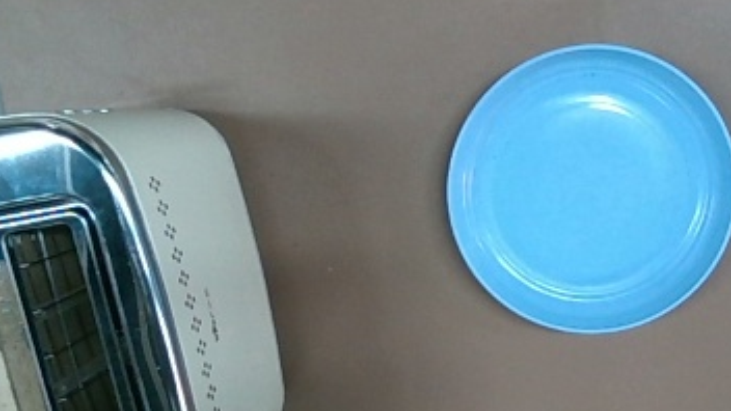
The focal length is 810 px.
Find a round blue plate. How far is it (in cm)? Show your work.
Position in the image: (592, 173)
Endpoints: (592, 46), (592, 331)
Size in the image = 331 - 46 = 285 px
Physical size ≈ 19.8 cm
Distance = focal length × physical size / size in the image = 810 × 19.8 / 285 = 56.3 cm
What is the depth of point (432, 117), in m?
0.567
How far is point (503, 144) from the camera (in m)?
0.557
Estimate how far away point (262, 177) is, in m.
0.576
